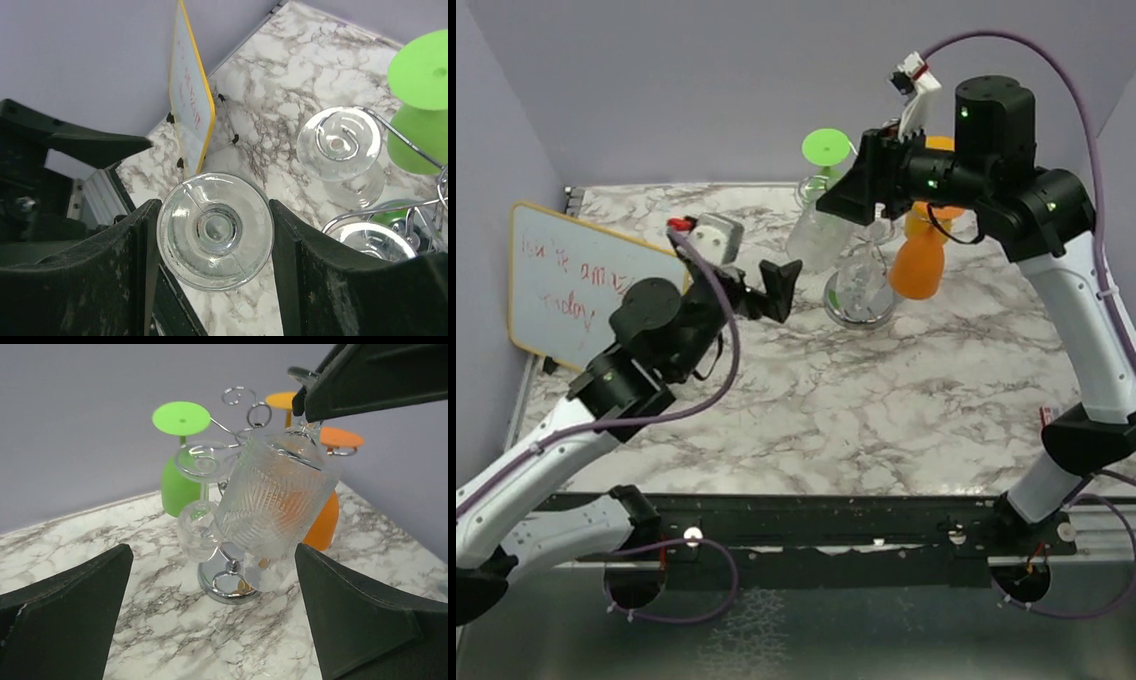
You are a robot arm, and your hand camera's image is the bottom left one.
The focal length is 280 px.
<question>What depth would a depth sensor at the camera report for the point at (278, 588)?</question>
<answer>Roughly 22.7 in.</answer>
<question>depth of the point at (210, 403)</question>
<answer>Roughly 26.6 in.</answer>
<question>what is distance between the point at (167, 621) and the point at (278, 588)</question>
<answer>Roughly 9.2 in.</answer>
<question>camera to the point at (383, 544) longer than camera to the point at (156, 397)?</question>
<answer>Yes.</answer>
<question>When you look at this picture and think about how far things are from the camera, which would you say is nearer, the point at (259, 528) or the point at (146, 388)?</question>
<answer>The point at (259, 528).</answer>
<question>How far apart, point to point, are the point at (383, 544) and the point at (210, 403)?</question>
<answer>Roughly 22.1 in.</answer>
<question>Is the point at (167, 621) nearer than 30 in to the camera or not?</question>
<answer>Yes.</answer>
